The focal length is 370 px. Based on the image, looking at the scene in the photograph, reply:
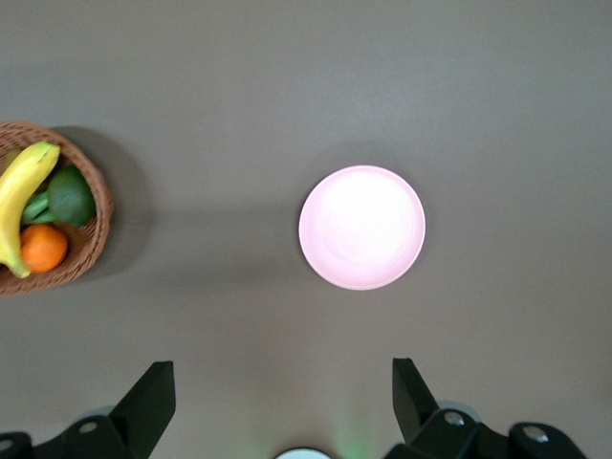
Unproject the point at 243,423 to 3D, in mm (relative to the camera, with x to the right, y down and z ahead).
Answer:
(-121, 360, 688)

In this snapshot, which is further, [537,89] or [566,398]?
[566,398]

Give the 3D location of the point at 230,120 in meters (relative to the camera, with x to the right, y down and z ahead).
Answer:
(-0.119, -0.171, 0.569)

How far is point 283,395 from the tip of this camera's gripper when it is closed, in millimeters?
565

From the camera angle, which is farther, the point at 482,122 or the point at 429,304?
the point at 429,304

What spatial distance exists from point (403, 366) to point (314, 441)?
65.6 centimetres

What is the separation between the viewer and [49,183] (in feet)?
1.816

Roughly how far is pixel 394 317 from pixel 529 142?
0.355m

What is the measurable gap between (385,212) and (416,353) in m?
0.262

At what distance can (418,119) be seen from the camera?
56.7 centimetres

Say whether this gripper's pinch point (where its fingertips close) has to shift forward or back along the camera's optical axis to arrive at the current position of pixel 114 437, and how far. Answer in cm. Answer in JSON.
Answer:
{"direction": "back", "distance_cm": 6.5}

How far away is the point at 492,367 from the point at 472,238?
0.809 ft

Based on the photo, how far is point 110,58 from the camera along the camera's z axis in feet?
1.806

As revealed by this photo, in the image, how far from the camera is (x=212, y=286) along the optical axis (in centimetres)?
62.8

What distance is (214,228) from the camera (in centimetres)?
60.7

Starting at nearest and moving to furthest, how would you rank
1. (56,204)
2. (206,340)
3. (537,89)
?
(56,204) < (537,89) < (206,340)

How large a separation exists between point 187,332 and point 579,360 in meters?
0.697

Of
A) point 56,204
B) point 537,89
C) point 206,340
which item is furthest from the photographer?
point 206,340

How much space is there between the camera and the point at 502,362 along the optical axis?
65.7cm

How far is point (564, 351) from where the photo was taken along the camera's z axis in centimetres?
65.2

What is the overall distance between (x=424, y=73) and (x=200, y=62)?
1.102 feet

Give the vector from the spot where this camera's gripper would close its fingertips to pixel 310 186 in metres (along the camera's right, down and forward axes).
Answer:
(0.014, -0.130, 0.426)

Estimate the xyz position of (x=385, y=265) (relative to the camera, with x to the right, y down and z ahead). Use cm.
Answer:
(12.8, 5.7, 60.9)

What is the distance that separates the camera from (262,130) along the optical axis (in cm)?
57.2

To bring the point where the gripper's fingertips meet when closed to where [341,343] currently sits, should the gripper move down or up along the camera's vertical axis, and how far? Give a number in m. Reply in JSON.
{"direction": "down", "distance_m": 0.139}

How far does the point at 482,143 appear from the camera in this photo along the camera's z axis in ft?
1.885
